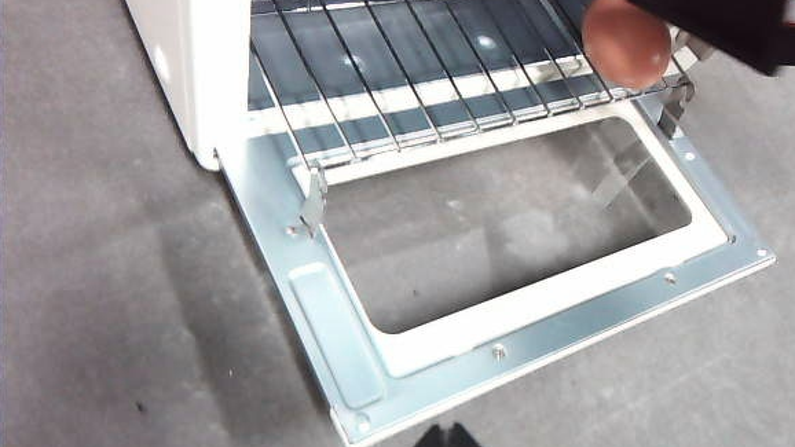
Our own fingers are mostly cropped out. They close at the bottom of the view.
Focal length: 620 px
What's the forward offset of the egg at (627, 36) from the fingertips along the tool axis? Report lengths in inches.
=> 9.3 inches
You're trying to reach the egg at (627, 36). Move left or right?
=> right
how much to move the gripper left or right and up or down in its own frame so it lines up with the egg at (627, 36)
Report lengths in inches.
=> right by 3.5 inches, up by 3.2 inches
